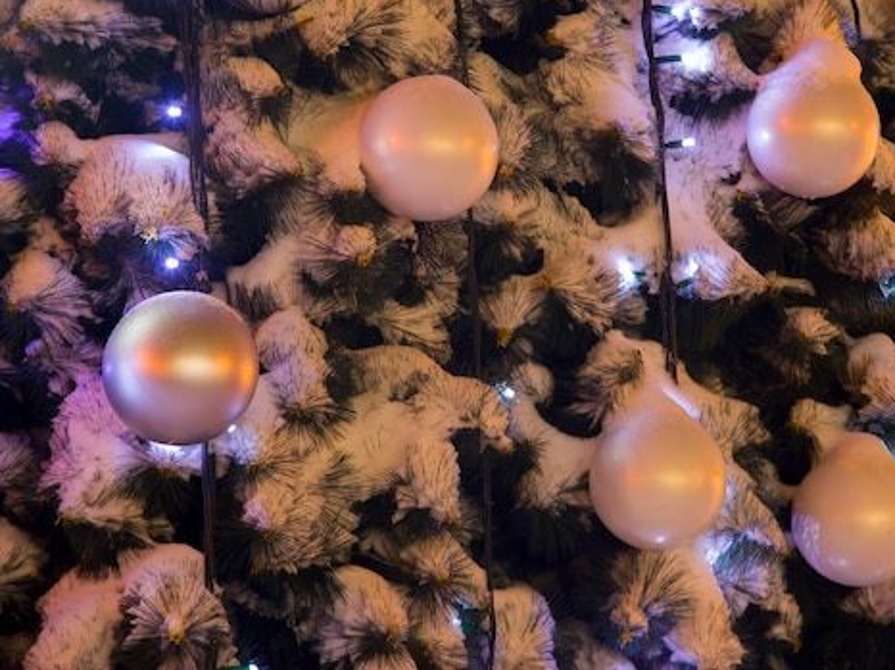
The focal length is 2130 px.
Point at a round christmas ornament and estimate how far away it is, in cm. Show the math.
Location: (657, 473)
Edge pixels: (655, 550), (657, 382)
Size in the image = √((657 − 655)² + (550 − 382)²) = 168 px
True size ≈ 17.0 cm
Distance = focal length × true size / size in the image = 2130 × 17.0 / 168 = 215.5 cm
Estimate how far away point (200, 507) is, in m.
2.055
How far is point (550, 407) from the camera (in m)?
2.306
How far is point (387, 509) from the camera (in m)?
2.116
